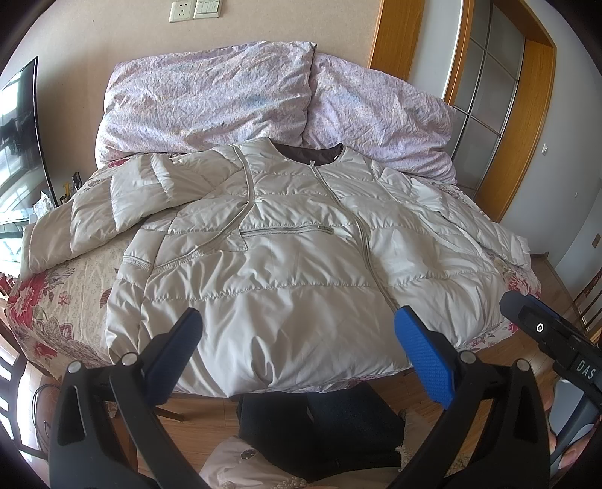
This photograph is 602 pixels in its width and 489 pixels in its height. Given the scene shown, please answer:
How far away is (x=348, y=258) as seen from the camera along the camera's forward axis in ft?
0.857

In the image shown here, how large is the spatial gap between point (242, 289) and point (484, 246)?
1.754ft

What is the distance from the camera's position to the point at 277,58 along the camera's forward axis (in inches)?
18.82

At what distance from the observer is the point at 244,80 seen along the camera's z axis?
0.479m

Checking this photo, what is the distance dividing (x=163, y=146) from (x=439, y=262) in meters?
0.665

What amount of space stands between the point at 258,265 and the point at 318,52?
676 millimetres

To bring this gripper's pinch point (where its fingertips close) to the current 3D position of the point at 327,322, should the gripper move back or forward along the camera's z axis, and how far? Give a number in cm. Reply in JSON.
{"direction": "forward", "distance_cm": 5.2}

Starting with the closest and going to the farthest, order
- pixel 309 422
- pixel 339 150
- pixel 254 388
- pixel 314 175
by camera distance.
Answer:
pixel 254 388 < pixel 309 422 < pixel 314 175 < pixel 339 150

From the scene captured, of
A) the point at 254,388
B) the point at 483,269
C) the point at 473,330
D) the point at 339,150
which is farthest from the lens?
the point at 339,150

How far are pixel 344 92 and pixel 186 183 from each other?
49.1 cm

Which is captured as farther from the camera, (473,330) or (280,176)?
(280,176)

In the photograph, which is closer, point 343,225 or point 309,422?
point 343,225

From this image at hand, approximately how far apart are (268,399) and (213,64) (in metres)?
0.830

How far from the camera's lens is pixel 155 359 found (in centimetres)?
6.2

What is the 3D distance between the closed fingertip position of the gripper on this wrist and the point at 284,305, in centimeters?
6.3

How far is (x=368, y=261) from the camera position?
295 mm

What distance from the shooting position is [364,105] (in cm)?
54.3

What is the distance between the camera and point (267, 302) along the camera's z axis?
7.57 inches

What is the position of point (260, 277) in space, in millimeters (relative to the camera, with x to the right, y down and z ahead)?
(-37, 31, 219)

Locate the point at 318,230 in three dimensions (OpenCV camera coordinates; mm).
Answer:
(23, -20, 295)

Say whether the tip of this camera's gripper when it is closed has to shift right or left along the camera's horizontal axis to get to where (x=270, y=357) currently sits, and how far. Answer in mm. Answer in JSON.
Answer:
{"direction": "left", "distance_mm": 20}

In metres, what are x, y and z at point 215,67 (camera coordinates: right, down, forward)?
(-0.223, -0.472, 0.447)

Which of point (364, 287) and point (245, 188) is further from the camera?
point (245, 188)

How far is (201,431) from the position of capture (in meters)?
0.595

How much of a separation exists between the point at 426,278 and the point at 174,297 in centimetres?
29.2

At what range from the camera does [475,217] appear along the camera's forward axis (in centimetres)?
46.7

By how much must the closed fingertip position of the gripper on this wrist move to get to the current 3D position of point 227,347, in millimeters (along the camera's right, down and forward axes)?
(-54, 41, 23)
